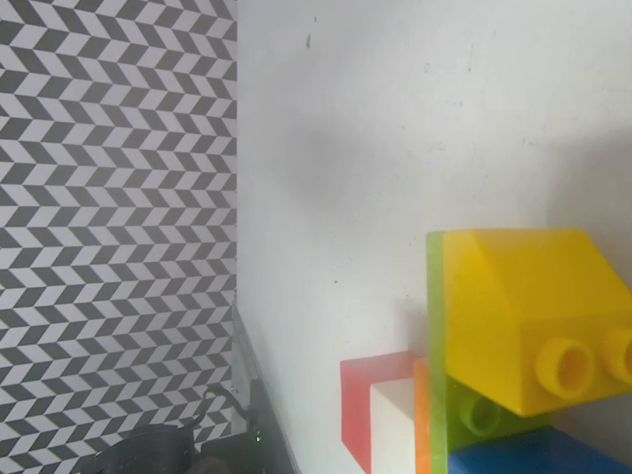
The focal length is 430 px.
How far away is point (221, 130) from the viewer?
2.228 ft

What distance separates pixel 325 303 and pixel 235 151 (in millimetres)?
462

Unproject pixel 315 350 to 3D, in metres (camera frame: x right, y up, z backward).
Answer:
(0.003, -0.070, -0.298)

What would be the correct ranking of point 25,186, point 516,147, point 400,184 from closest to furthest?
point 516,147 → point 400,184 → point 25,186

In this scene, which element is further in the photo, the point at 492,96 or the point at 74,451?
the point at 74,451

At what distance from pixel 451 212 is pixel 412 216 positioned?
26 millimetres

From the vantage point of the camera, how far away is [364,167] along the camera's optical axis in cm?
21.1

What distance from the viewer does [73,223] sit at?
646mm

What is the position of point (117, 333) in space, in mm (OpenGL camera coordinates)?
(-280, -129, -704)

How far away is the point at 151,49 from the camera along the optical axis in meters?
0.62

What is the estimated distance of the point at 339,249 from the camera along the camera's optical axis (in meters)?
0.25

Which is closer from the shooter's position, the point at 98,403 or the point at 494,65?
the point at 494,65

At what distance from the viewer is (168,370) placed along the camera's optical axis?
2.448ft

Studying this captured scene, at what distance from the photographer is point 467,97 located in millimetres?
134

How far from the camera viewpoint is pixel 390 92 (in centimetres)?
18.2

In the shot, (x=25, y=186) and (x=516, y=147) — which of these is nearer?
(x=516, y=147)

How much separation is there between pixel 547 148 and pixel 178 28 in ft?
2.05

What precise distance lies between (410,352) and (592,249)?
9.8cm

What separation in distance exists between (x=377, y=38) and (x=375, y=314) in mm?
120

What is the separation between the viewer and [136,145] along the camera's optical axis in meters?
0.65

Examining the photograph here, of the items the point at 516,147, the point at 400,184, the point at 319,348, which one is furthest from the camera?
the point at 319,348

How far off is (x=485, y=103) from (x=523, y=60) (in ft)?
0.06

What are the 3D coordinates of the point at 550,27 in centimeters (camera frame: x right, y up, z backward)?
(6.2, 5.1, -10.2)
